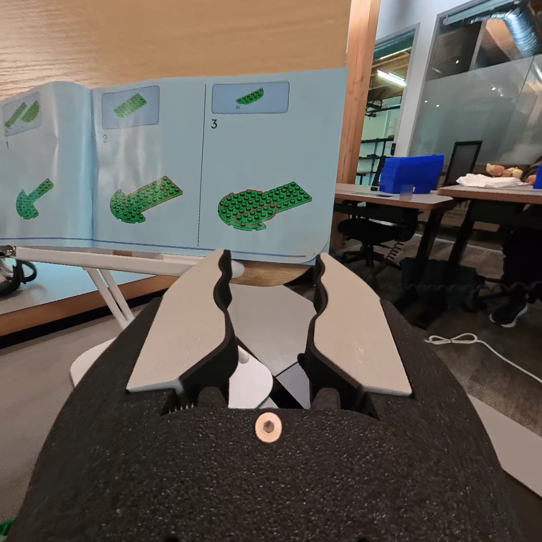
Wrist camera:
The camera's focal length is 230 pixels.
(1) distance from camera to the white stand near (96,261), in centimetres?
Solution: 18.0cm
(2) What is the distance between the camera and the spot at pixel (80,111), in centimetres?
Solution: 17.8cm
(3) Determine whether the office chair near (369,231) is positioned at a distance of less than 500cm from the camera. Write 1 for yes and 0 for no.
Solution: 1
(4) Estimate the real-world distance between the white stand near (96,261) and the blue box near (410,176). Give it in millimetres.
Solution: 1781mm
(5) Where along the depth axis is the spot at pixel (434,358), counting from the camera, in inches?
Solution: 2.7in
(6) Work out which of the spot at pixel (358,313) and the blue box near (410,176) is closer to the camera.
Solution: The spot at pixel (358,313)
